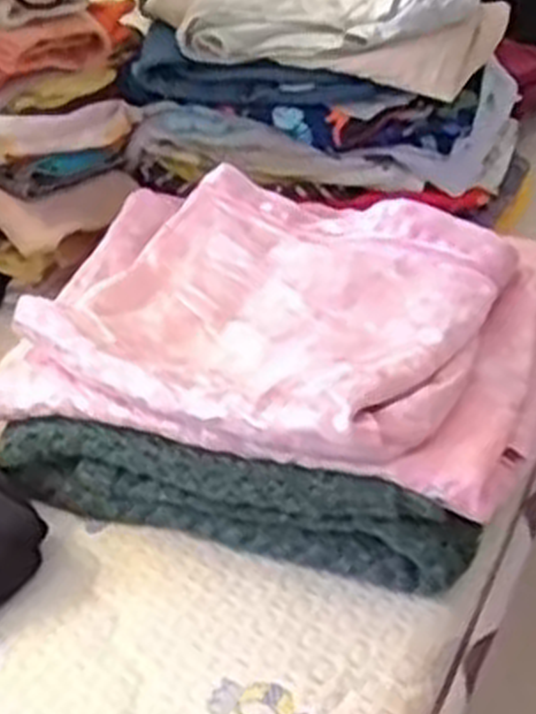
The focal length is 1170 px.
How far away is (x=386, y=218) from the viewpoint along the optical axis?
73.7 centimetres

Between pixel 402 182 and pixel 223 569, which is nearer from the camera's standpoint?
pixel 223 569

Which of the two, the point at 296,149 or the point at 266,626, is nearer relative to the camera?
the point at 266,626

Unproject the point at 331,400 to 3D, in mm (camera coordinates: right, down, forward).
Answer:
(33, 22, 609)

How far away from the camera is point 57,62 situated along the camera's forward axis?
86.5 cm

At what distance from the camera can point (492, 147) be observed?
3.016 feet

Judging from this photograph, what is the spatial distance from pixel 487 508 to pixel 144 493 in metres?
0.195

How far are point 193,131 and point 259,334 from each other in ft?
0.859

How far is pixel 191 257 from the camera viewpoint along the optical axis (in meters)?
0.768

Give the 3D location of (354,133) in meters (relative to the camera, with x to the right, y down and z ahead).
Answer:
(0.063, -0.164, 0.843)

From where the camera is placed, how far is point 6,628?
64.1 cm

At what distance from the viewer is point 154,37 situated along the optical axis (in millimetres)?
879

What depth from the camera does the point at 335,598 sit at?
0.631m

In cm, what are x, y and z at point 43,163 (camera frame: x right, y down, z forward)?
(-17.0, -14.7, 87.7)

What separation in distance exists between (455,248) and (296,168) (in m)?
0.213

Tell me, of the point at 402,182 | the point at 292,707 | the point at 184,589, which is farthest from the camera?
the point at 402,182

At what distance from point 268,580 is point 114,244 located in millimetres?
269

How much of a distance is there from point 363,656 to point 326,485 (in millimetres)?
87

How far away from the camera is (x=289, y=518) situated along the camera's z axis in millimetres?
635

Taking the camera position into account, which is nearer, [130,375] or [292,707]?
[292,707]

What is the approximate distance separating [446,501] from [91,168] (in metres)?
0.445

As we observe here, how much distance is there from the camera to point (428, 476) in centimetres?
60.1

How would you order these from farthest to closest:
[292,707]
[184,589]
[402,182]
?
1. [402,182]
2. [184,589]
3. [292,707]
